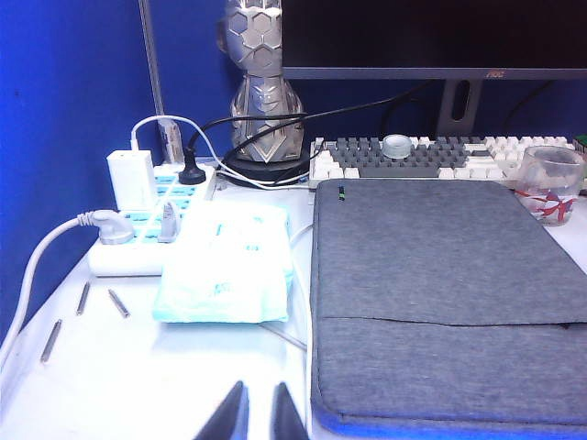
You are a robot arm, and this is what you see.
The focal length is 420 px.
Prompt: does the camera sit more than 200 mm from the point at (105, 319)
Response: yes

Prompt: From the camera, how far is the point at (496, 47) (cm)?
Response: 58.5 cm

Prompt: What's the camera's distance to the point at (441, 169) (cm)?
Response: 63.0 cm

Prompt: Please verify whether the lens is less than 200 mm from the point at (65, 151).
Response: no

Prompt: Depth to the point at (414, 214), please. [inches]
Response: 20.7 in

